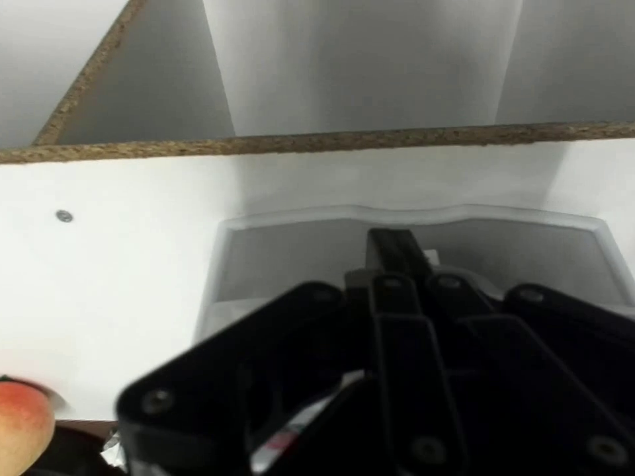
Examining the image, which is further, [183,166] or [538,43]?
[538,43]

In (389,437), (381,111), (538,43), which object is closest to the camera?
(389,437)

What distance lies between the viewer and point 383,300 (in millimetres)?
119

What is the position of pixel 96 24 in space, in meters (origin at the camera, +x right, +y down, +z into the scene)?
(-0.217, -0.210, 0.470)

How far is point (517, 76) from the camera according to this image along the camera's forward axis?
449 millimetres

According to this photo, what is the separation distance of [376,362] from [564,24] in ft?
1.143

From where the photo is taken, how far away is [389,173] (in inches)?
8.12

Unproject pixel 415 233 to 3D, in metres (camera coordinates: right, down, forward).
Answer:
(0.043, -0.002, 0.215)

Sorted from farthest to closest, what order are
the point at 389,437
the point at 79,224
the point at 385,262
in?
the point at 79,224
the point at 385,262
the point at 389,437

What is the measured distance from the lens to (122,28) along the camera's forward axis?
29.6 centimetres

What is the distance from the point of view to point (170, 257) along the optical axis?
0.836 ft

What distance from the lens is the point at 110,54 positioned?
0.274 meters

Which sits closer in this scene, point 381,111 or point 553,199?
point 553,199

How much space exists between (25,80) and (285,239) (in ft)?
1.528

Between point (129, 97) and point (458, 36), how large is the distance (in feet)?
1.044

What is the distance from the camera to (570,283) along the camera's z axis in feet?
0.635

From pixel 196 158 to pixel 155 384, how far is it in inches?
5.22

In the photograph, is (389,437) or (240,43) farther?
(240,43)

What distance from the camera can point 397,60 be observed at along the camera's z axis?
0.487 m

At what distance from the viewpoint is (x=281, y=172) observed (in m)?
0.207

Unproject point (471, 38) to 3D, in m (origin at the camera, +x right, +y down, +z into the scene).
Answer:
(0.145, -0.188, 0.465)

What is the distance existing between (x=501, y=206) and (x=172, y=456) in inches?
7.08

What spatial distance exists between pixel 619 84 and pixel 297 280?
0.216 m
